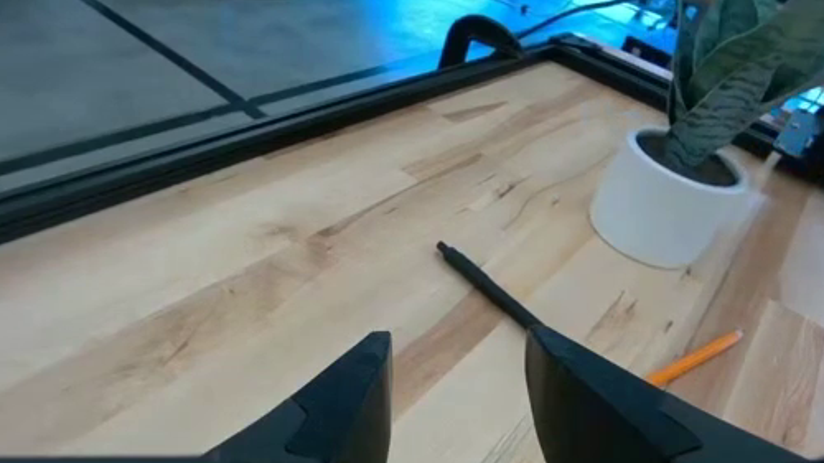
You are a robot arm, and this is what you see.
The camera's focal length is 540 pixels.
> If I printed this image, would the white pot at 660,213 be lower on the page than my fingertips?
No.
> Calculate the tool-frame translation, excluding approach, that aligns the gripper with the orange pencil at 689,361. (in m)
0.168 meters right and 0.121 meters down.
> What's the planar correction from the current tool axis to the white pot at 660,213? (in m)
Go 0.175 meters right and 0.047 meters down.
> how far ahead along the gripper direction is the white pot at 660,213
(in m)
About 0.285 meters along the axis.
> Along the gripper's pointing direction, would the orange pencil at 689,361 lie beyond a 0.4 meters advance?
No
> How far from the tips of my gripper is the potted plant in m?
About 0.336 meters from the potted plant.
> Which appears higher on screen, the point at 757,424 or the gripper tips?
In the photo, the gripper tips appear higher than the point at 757,424.
